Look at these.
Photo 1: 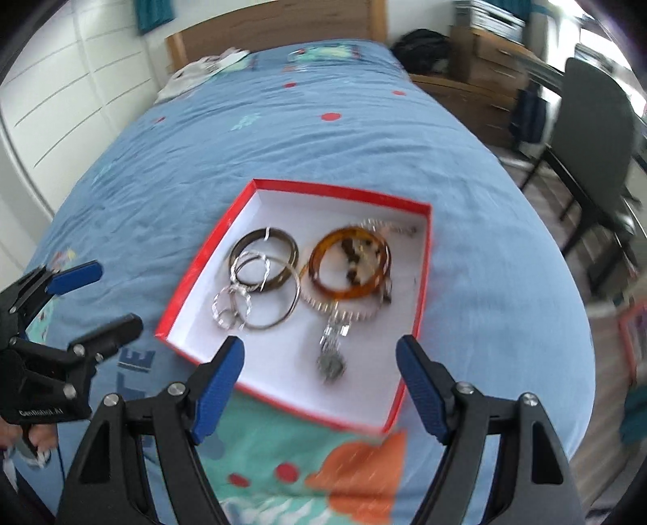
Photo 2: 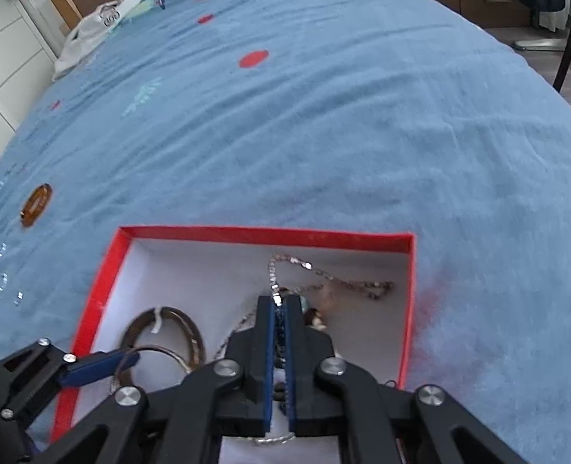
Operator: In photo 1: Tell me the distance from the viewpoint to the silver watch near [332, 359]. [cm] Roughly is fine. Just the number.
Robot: 18
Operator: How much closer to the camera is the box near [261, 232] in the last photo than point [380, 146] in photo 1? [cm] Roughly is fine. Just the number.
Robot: 18
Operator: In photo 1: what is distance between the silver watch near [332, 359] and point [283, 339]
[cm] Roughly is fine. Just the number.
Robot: 5
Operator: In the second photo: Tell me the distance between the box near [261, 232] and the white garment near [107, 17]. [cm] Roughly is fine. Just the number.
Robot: 145
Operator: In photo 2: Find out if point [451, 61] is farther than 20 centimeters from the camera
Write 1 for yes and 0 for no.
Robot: 1
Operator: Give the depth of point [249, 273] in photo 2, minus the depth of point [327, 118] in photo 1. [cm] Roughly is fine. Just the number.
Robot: -24
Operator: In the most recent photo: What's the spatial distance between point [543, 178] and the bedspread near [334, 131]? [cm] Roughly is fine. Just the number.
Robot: 16
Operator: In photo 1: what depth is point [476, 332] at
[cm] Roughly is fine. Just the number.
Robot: 18
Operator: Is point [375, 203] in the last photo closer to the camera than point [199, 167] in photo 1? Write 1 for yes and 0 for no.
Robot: 1
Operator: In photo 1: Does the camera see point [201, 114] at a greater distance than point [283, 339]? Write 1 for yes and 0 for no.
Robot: 1
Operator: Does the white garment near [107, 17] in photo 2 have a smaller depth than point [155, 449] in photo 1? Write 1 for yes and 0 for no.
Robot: 0
